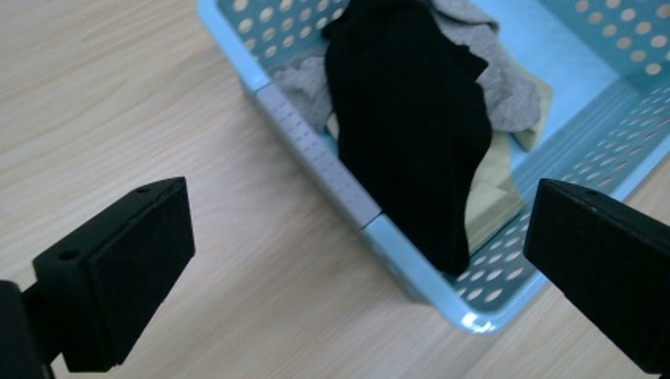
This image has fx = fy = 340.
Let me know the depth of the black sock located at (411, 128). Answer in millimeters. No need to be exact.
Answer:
about 190 mm
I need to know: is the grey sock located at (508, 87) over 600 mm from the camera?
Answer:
no
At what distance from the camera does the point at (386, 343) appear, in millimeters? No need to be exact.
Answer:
about 210 mm
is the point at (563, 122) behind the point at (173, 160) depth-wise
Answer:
yes
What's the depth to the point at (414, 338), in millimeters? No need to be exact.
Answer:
about 213 mm
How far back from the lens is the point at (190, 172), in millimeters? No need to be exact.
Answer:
about 229 mm
